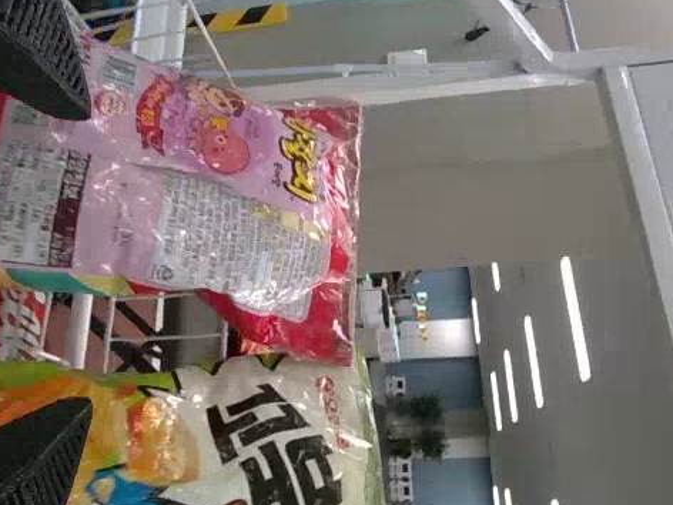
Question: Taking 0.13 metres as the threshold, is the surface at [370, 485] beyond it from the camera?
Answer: yes

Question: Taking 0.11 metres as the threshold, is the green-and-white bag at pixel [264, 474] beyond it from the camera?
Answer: yes

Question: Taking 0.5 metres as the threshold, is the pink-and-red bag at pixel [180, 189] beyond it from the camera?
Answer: no

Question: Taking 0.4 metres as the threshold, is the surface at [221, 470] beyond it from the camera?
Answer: no

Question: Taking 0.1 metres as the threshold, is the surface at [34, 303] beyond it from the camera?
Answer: yes

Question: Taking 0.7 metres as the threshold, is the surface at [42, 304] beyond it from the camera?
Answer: no

